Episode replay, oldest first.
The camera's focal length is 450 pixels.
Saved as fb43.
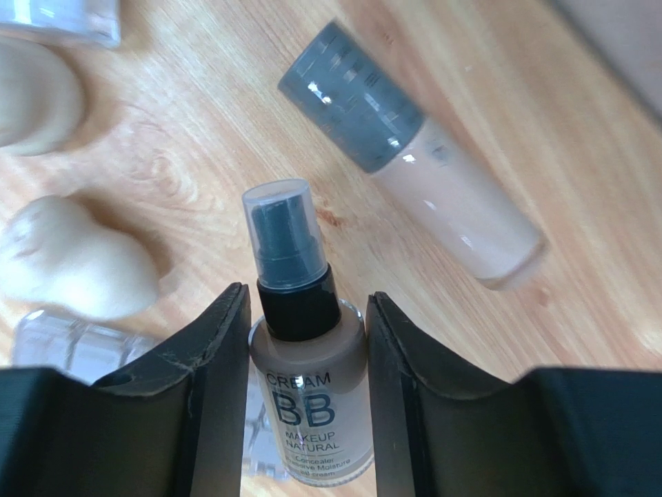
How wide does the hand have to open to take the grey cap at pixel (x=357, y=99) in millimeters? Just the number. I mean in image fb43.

29

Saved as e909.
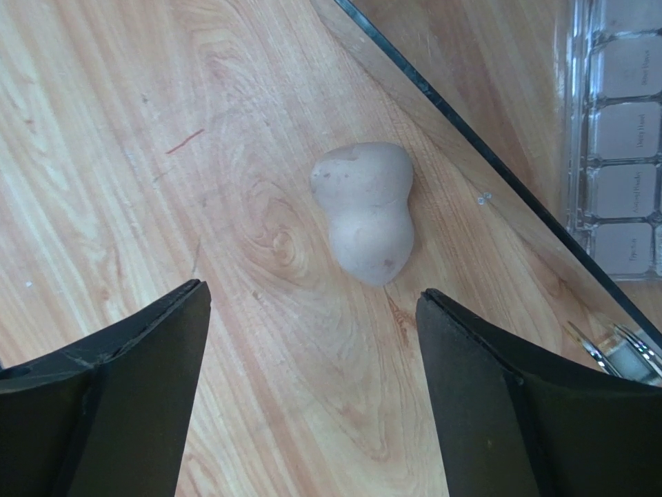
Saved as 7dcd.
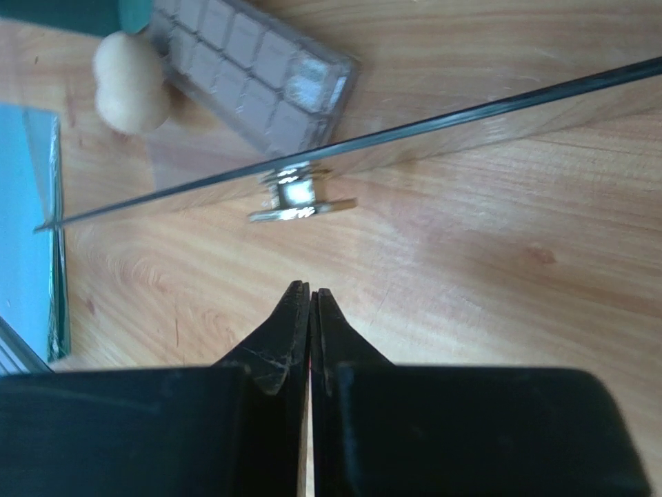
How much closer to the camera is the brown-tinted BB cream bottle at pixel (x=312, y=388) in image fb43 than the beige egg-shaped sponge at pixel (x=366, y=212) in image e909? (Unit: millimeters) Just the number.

55

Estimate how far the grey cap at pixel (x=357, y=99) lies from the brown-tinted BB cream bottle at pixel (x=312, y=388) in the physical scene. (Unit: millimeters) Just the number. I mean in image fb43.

94

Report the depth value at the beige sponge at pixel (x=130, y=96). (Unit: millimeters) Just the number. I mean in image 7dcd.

228

